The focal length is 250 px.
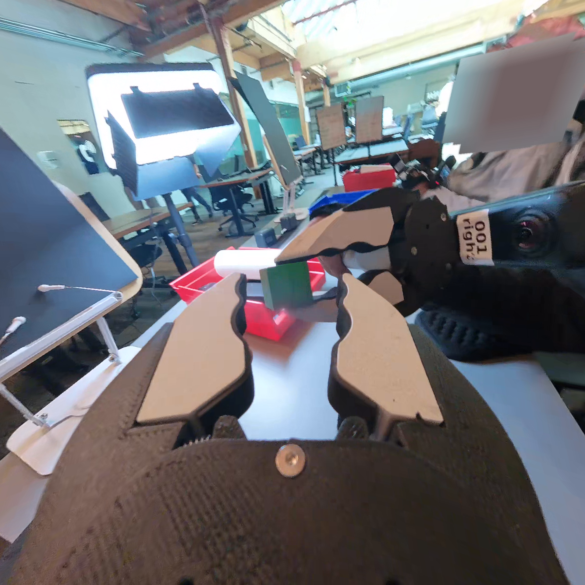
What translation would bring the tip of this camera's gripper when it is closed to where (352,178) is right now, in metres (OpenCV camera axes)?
(0.337, -0.625, 1.224)

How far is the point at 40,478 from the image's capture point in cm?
34.3

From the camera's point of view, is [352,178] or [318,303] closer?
[318,303]

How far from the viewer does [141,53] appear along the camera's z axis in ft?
15.318

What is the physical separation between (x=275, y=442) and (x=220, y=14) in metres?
6.222

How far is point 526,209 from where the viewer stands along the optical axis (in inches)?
5.57

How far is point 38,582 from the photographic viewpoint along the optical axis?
38 mm

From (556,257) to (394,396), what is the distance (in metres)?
0.141

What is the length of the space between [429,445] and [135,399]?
0.242ft

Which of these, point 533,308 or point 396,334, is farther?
point 533,308

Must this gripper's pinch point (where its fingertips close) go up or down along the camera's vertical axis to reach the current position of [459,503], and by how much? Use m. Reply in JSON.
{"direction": "down", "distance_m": 0.047}

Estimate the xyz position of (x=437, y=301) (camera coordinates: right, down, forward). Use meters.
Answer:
(0.179, 0.011, 0.303)

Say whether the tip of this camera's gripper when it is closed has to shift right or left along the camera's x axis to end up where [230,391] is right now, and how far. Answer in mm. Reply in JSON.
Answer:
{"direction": "left", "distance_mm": 17}

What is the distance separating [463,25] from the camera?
4526 millimetres

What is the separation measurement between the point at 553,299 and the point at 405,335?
32.9 centimetres

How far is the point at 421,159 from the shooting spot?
253.2 cm

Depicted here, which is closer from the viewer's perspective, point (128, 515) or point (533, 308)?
point (128, 515)

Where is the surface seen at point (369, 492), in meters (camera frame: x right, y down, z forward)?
(0.014, 0.037, 0.046)

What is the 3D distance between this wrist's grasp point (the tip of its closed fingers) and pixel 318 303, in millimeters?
25

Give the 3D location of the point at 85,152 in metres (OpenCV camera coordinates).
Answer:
(-3.410, -2.306, 4.043)

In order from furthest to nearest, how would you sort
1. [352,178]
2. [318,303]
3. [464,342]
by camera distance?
[352,178]
[464,342]
[318,303]

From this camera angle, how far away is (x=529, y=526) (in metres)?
0.045

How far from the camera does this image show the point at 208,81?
440 millimetres

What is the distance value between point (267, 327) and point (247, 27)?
6.686m

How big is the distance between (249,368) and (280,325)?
38.1 cm

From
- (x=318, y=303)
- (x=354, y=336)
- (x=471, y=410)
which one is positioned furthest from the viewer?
(x=318, y=303)

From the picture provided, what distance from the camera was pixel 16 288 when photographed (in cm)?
33.9
